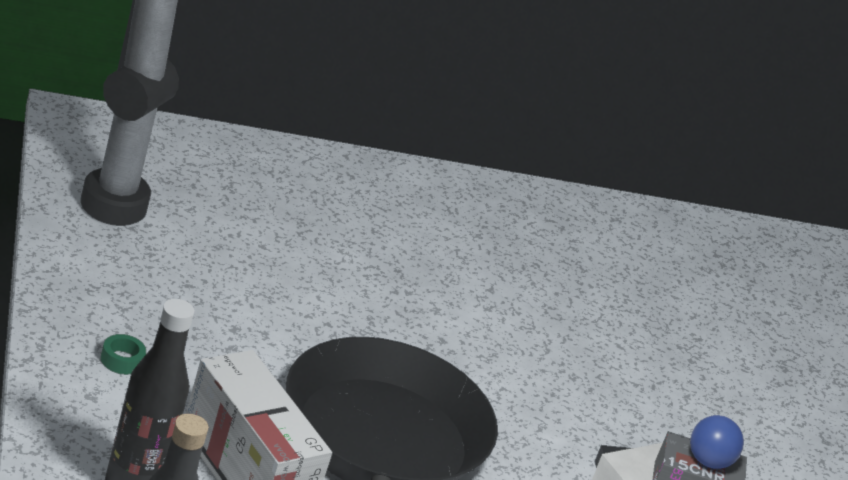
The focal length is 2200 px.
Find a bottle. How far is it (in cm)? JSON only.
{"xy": [153, 399], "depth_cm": 215.0}
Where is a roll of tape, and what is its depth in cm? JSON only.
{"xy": [122, 346], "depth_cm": 241.7}
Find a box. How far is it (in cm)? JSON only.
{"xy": [253, 423], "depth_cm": 222.3}
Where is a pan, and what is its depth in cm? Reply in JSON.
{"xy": [392, 410], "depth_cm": 245.9}
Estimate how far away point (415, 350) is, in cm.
249.6
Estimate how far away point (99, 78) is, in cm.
407.9
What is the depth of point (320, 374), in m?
2.46
